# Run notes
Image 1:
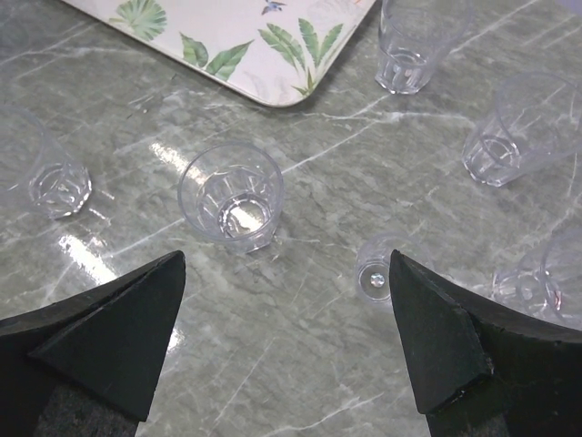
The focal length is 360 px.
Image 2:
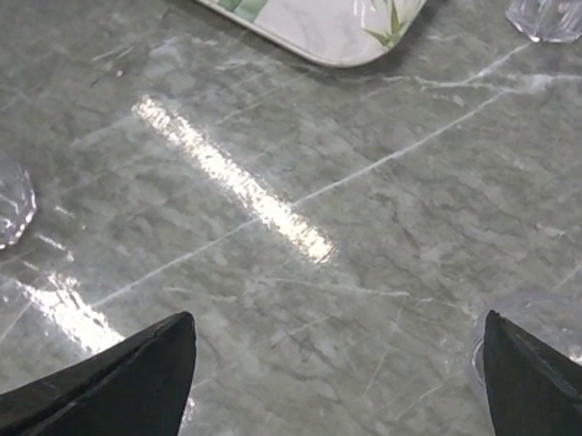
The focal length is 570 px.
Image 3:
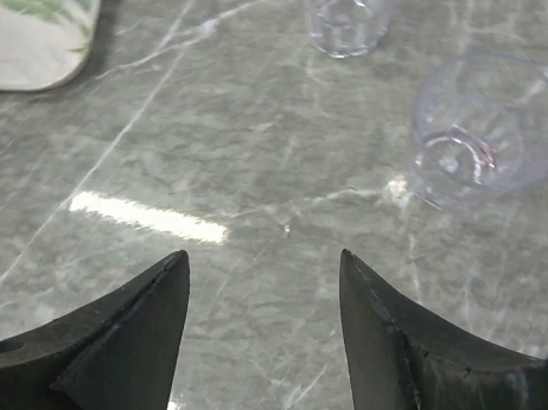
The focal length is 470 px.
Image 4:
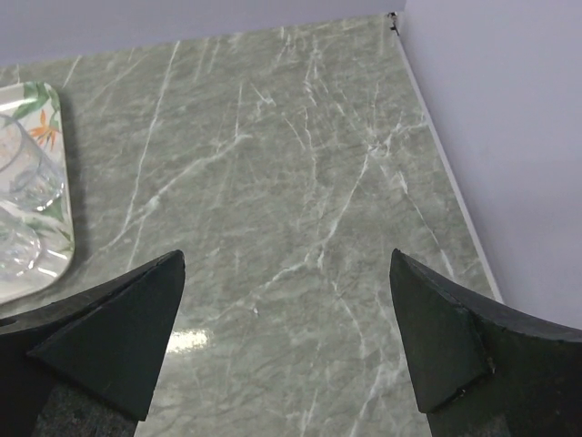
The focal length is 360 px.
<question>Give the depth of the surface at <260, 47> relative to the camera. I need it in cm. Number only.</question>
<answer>53.8</answer>
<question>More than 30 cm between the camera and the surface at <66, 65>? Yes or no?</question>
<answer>yes</answer>
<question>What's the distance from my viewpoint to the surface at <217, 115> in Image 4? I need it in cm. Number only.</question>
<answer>49.0</answer>
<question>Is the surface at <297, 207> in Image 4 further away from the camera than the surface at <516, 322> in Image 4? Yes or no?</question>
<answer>yes</answer>
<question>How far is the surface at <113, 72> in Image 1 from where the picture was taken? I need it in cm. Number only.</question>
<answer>41.9</answer>
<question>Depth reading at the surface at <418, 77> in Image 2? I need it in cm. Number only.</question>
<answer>38.1</answer>
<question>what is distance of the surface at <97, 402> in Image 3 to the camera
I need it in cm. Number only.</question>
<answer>7.6</answer>
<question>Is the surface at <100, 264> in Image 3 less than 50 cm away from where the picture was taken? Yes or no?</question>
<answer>yes</answer>
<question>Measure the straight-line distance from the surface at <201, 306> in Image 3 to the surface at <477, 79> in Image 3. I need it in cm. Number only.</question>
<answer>27.0</answer>
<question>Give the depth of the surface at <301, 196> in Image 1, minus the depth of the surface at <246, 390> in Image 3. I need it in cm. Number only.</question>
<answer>5.3</answer>
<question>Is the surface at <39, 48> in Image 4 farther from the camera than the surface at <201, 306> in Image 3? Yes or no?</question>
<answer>yes</answer>
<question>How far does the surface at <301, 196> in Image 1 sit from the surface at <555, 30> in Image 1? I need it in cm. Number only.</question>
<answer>38.5</answer>
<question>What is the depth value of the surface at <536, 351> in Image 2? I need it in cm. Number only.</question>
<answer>10.6</answer>
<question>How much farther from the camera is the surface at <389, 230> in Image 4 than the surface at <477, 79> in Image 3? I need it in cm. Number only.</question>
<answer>6.4</answer>
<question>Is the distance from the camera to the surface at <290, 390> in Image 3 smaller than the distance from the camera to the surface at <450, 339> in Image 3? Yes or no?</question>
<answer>no</answer>
